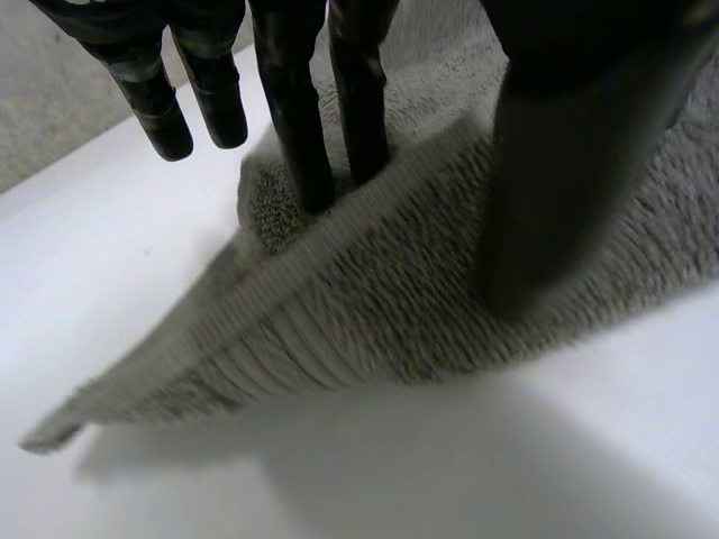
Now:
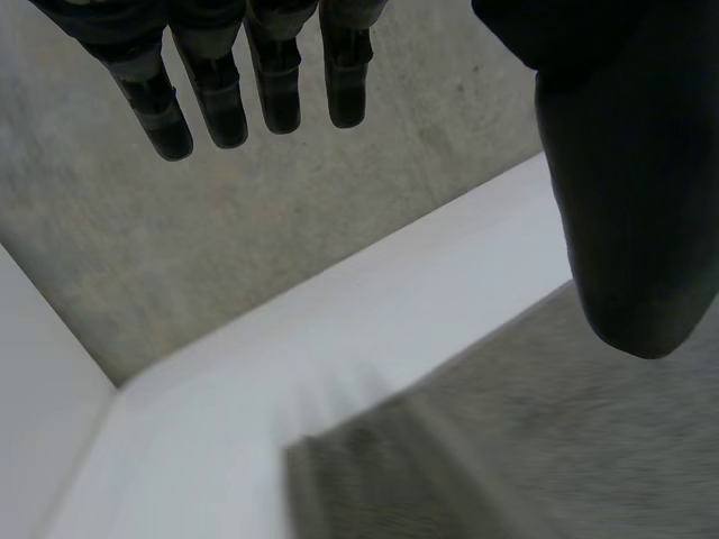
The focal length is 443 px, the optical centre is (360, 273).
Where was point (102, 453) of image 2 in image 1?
out of view
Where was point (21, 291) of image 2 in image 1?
out of view
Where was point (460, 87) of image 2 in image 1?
out of view
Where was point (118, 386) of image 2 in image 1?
out of view
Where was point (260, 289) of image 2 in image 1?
[27, 153]
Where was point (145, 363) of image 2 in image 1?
out of view
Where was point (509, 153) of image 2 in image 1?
out of view
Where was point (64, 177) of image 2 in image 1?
out of view
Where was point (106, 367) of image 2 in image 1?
out of view
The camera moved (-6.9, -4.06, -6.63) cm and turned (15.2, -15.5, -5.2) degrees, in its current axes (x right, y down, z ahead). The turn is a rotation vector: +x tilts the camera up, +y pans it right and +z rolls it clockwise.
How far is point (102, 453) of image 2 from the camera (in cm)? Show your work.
In image 1: out of view, so can't triangulate
Estimated depth ≈ 44.4 cm
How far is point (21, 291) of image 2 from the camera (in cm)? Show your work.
In image 1: out of view, so can't triangulate
Estimated depth ≈ 54.2 cm
